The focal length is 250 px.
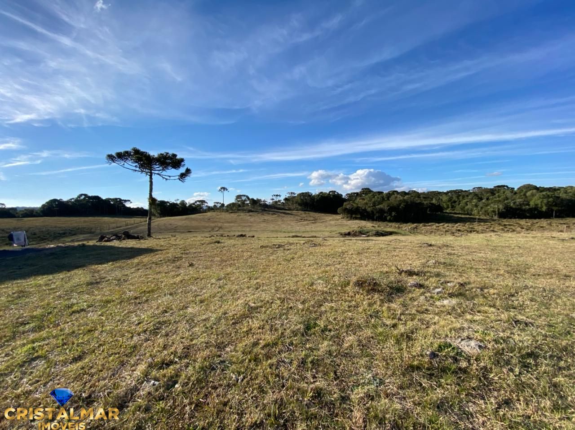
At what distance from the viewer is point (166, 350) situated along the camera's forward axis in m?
3.29

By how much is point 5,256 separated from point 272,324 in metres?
18.0

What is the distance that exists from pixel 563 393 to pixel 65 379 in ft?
17.0

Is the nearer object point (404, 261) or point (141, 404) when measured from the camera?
point (141, 404)

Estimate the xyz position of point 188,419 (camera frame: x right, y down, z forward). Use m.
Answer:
(-0.89, 1.83, 2.22)

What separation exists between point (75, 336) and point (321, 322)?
379 cm

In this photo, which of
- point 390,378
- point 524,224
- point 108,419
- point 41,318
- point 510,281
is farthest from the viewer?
point 524,224

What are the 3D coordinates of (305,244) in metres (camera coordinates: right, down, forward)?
(1.02, 1.71, 14.22)

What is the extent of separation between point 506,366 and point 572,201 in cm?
7153

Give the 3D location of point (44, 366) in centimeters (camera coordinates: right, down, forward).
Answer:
(-301, 187, 307)

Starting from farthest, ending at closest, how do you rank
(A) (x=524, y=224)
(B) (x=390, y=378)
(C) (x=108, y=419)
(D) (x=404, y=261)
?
(A) (x=524, y=224) → (D) (x=404, y=261) → (B) (x=390, y=378) → (C) (x=108, y=419)

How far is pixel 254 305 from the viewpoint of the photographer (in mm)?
4723

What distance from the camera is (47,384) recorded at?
2752 mm

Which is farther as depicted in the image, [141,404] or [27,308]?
[27,308]

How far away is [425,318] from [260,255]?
750cm

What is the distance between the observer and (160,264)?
9250mm

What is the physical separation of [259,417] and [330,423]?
2.08 feet

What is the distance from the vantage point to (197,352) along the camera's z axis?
3.23 metres

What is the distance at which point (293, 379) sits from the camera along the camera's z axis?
270 cm

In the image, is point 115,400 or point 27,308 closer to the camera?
point 115,400

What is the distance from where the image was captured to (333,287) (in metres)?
5.63

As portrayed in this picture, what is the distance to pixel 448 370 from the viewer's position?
279 centimetres

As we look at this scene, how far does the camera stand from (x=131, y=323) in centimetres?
416
